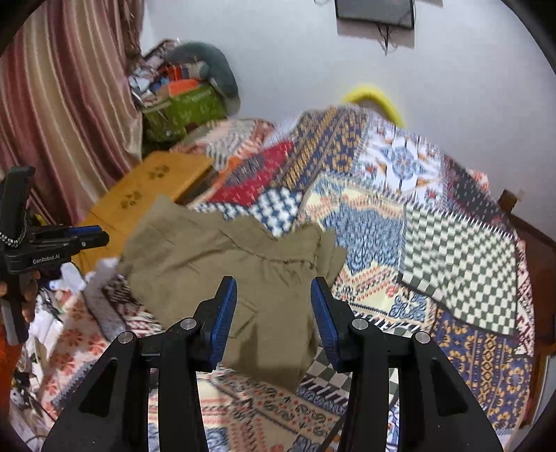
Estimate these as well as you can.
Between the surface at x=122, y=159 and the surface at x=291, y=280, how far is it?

157.0 cm

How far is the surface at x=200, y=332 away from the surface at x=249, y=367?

11.9 cm

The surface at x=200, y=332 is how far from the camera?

7.2 cm

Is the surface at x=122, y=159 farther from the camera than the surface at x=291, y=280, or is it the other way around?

the surface at x=122, y=159

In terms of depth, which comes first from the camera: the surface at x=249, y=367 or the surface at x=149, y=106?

the surface at x=249, y=367

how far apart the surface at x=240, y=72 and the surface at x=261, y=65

16.4 cm

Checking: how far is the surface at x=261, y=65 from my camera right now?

109.9 cm

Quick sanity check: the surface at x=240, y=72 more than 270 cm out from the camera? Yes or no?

no

